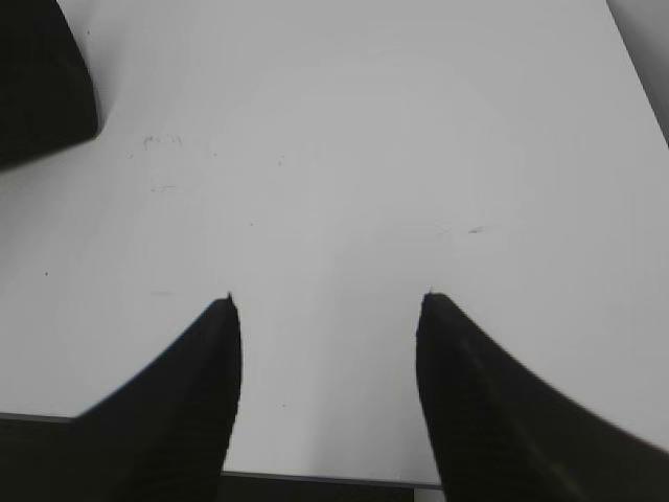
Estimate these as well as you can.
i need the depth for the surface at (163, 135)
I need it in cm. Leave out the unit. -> 45.6
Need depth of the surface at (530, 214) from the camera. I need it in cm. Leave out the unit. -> 41.1
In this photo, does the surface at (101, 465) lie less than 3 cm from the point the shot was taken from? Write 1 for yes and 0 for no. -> 0
